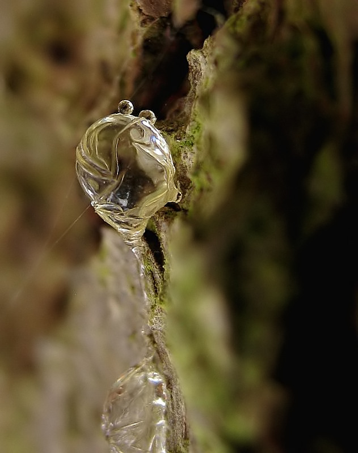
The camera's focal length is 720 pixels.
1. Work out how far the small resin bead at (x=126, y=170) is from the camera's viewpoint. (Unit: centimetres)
5.0
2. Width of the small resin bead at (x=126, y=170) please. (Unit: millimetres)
7
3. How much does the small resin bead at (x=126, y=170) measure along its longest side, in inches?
0.4
